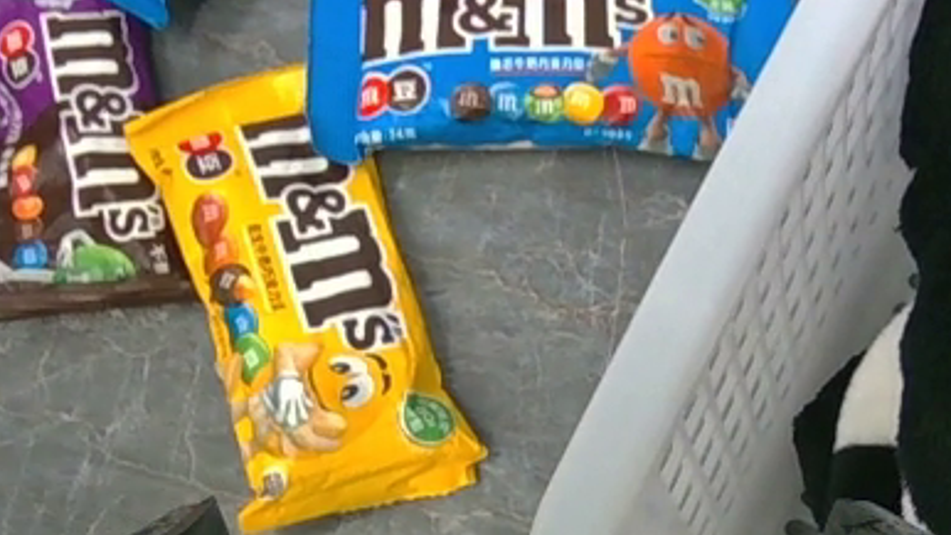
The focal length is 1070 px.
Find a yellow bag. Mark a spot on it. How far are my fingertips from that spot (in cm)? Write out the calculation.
Where the fingertips would meet: pixel (522, 526), depth ≈ 15.0 cm
Yellow bag: pixel (296, 304), depth ≈ 27.2 cm
Forward = object depth − fingertip depth = 27.2 − 15.0 = 12.2 cm
Right of the fingertips ≈ -5.9 cm
Down from the fingertips ≈ -4.3 cm
Total distance = √(forward² + right² + down²) = √(12.2² + (-5.9)² + (-4.3)²) = 14.2 cm
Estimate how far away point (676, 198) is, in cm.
30.1
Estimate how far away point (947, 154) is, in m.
0.21
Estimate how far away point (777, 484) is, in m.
0.27
